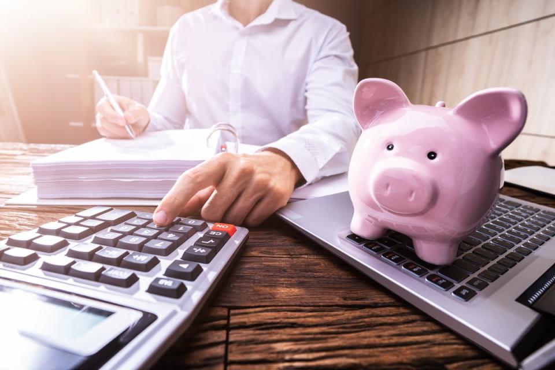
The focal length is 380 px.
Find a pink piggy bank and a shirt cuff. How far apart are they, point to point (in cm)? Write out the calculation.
Pink piggy bank: at (428, 163), depth ≈ 30.4 cm
Shirt cuff: at (297, 157), depth ≈ 53.8 cm
Difference in the image plane ≈ 9.5 cm
Depth difference = 53.8 - 30.4 = 23.4 cm
Distance = √(difference in the image plane² + depth difference²) = √(9.5² + 23.4²) = 25.3 cm
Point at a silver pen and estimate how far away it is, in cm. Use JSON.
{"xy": [111, 100], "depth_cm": 69.4}
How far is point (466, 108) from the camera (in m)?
0.307
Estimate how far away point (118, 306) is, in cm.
27.2
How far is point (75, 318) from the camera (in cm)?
26.4
